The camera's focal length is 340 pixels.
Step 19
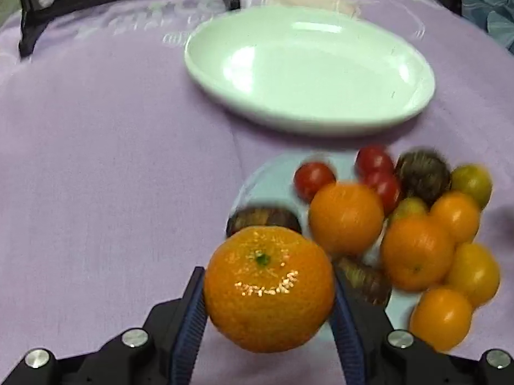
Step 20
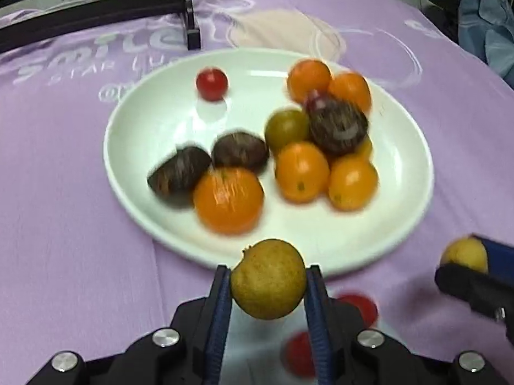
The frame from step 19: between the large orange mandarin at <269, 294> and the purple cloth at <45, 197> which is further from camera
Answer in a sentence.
Between the large orange mandarin at <269, 294> and the purple cloth at <45, 197>, the more distant from the lens is the purple cloth.
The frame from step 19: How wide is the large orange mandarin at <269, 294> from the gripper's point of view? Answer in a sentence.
The true width of the large orange mandarin at <269, 294> is 4.0 cm.
